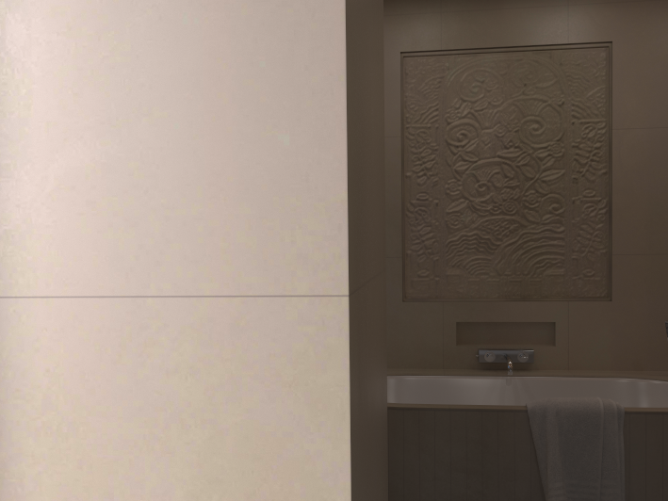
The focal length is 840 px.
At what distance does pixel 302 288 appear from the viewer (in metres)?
0.84

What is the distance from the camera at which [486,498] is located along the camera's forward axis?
3406mm

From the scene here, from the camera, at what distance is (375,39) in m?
1.35

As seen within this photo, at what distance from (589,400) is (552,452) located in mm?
265

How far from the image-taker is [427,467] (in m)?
3.43

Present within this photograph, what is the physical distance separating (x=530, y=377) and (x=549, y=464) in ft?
3.36

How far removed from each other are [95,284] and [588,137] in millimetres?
3925

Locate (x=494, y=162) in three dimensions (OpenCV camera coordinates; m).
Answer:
(0.84, -0.46, 4.46)

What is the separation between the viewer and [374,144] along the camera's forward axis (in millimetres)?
1292

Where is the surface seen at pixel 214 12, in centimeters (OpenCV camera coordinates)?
(-12, -24, 85)

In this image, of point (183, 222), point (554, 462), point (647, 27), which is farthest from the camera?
point (647, 27)

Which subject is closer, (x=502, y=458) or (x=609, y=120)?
(x=502, y=458)

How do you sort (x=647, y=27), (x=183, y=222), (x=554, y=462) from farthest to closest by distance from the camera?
1. (x=647, y=27)
2. (x=554, y=462)
3. (x=183, y=222)

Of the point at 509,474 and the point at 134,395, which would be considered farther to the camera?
the point at 509,474

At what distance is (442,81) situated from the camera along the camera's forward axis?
14.7ft

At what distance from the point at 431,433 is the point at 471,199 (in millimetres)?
1499

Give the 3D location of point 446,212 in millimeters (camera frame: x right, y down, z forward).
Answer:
(594, -202, 4487)

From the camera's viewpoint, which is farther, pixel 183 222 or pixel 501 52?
pixel 501 52

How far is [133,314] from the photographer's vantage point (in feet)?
2.82

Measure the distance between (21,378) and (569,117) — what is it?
3956 mm

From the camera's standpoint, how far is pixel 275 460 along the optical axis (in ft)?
2.77

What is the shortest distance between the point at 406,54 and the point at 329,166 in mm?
3798

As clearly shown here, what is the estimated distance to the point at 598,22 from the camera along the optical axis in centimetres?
437
